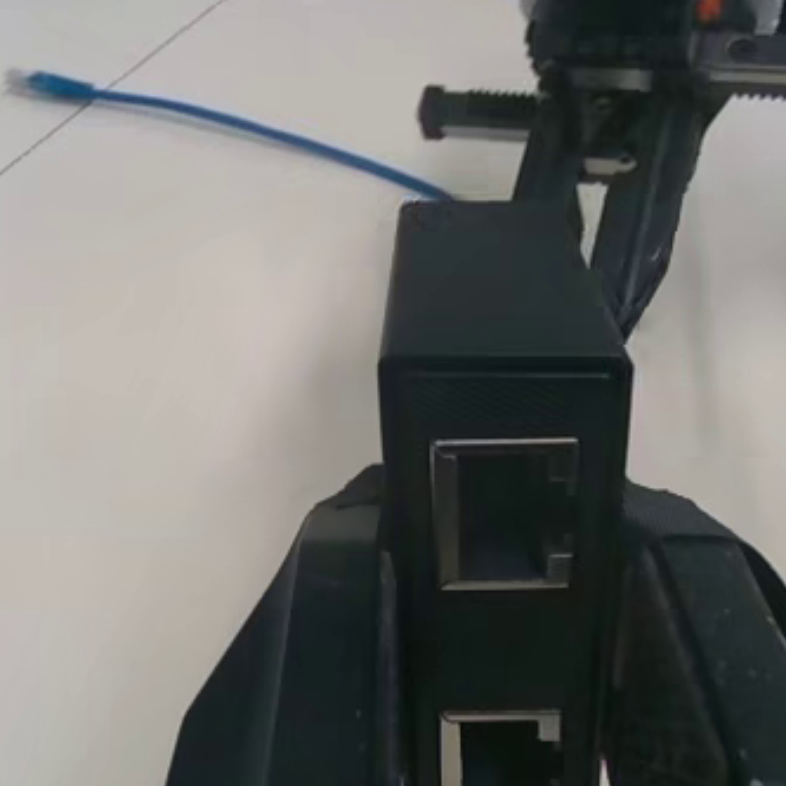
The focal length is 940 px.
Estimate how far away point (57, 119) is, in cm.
41.4
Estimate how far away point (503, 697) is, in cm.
8.2
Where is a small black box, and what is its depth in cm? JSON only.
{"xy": [503, 359], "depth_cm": 7.4}
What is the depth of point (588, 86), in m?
0.225
